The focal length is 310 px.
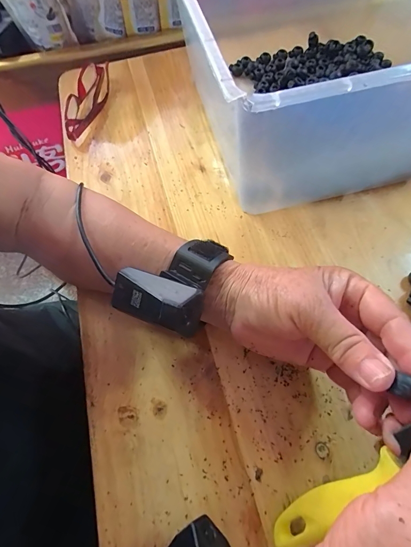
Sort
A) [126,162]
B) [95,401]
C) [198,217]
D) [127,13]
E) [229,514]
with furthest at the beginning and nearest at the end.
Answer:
[127,13], [126,162], [198,217], [95,401], [229,514]

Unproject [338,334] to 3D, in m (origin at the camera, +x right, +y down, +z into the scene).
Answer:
(0.075, 0.034, 0.174)

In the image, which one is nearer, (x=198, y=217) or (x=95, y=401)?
(x=95, y=401)

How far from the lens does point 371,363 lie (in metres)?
0.159

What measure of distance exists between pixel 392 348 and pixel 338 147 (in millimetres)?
169

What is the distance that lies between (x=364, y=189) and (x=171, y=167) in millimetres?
212

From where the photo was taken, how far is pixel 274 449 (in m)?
0.226

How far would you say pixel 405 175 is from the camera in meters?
0.319

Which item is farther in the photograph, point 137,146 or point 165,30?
point 165,30

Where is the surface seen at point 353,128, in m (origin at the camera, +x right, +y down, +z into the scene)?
(0.111, -0.109, 0.233)

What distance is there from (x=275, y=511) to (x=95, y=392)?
156 millimetres

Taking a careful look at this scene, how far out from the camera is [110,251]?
9.82 inches

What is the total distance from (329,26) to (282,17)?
0.330ft

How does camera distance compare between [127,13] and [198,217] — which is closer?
[198,217]

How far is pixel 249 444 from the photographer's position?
22.9cm

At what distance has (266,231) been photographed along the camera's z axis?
31.1 centimetres

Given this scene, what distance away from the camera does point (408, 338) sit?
0.167 metres

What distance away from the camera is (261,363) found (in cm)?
25.5

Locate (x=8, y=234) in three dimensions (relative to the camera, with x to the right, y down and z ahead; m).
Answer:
(-0.162, -0.032, 0.254)

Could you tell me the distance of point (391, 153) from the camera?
0.276m

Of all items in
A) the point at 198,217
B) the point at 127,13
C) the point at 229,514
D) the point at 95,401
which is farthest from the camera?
the point at 127,13

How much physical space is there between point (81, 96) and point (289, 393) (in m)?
0.425

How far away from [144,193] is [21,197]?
0.126 meters
